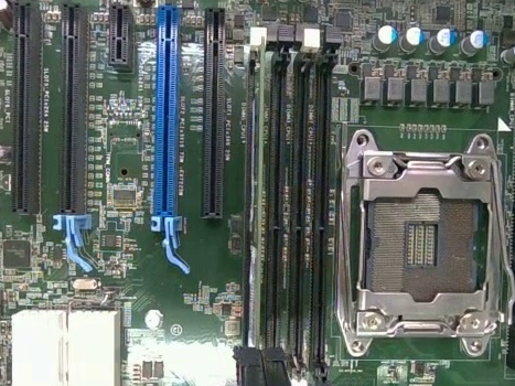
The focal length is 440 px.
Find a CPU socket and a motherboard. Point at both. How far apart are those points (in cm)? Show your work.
CPU socket: at (424, 266), depth ≈ 19.7 cm
Motherboard: at (179, 160), depth ≈ 19.5 cm
Gap in the image plane ≈ 12.1 cm
Depth gap = 19.7 − 19.5 = 0.2 cm
Total distance = √(gap in the image plane² + depth gap²) = √(12.1² + 0.2²) = 12.1 cm
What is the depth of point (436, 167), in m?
0.193
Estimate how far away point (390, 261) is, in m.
0.196
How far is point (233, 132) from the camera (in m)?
0.195
